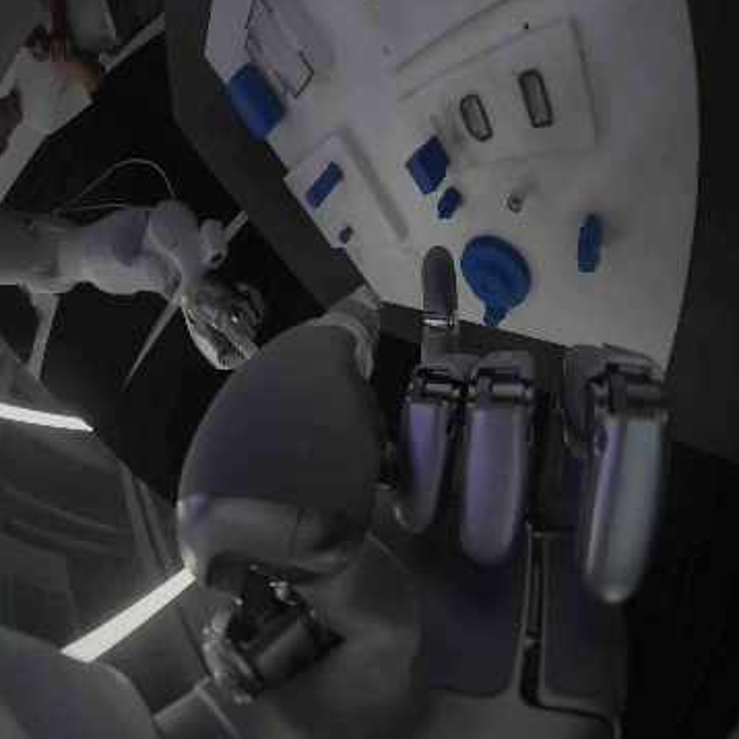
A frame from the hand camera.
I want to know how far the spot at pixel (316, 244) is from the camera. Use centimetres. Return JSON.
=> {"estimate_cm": 48.7}
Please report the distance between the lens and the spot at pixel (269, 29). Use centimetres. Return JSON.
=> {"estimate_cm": 13.8}
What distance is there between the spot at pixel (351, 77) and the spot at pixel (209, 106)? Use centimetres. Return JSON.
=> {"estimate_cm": 35.4}
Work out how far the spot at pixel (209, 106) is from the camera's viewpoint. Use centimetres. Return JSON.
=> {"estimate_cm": 33.9}
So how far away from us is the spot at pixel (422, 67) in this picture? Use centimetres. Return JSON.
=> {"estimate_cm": 12.6}
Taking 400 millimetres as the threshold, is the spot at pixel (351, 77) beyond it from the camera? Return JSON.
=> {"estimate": false}
